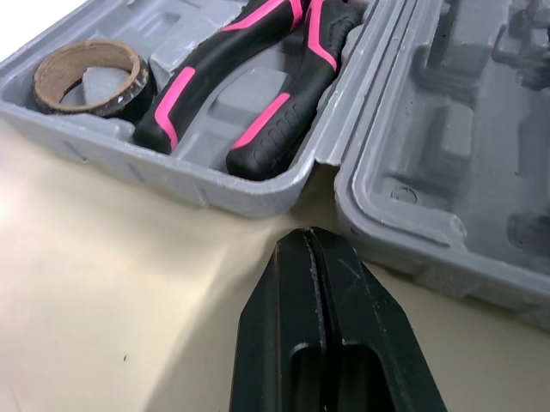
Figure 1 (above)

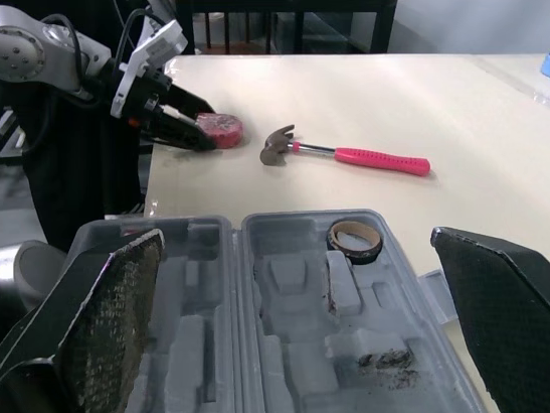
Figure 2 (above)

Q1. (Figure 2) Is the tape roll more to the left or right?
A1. right

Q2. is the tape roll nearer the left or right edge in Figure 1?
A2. left

